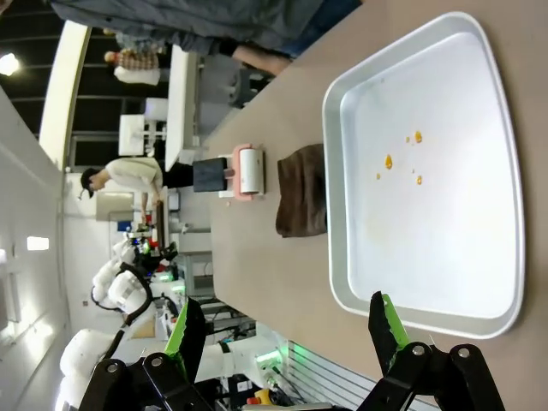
### Of point column 33, row 196 and point column 62, row 312, which one is farther from the camera?
point column 62, row 312

### Depth check: is point column 235, row 83 in front of point column 532, row 138 from the camera's point of view? True or false?
false

### How far back from the lens is point column 273, row 155? Roughly is fine. Say it as you would aloud.
twenty-eight inches

### what is distance between point column 33, row 196 and point column 423, row 128
Roughly is fine. Say it as you would aloud.
one hundred eighty-one inches

